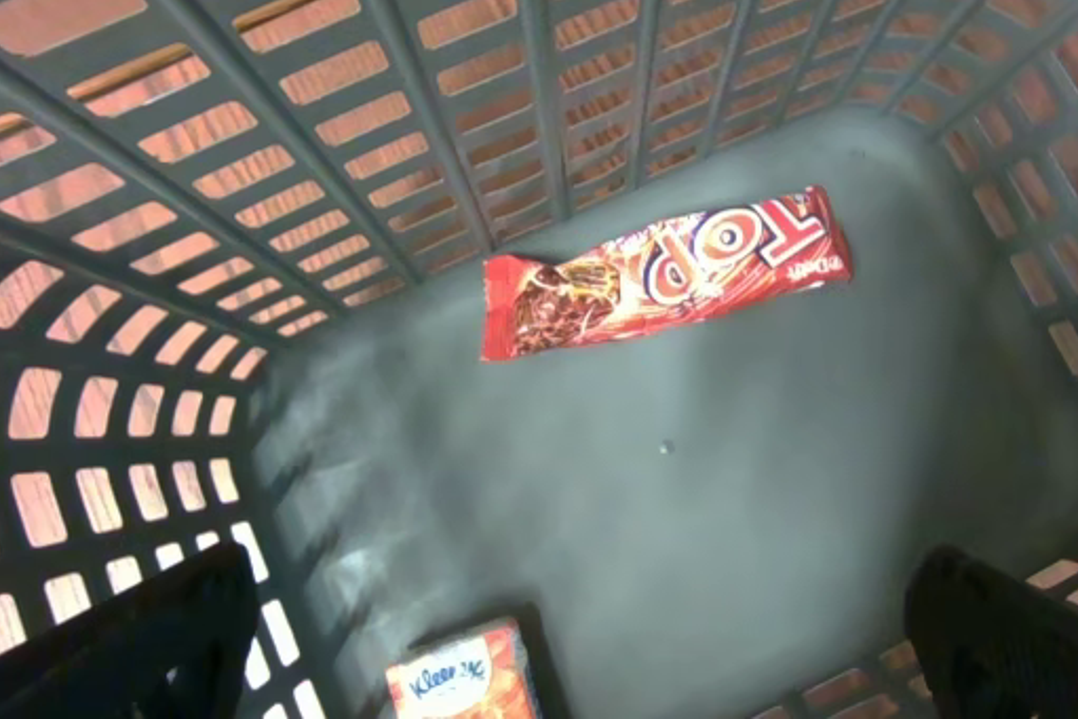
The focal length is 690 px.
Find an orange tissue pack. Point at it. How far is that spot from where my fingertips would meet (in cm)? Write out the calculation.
Where the fingertips would meet: at (570, 582), depth ≈ 9.5 cm
Orange tissue pack: at (463, 679), depth ≈ 27.4 cm
Ahead = object depth − fingertip depth = 27.4 − 9.5 = 17.9 cm
Right of the fingertips ≈ -4.5 cm
Down from the fingertips ≈ 10.3 cm
Total distance = √(ahead² + right² + down²) = √(17.9² + (-4.5)² + 10.3²) = 21.1 cm
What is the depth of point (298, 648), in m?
0.286
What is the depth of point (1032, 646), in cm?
7.1
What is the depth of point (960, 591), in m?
0.083
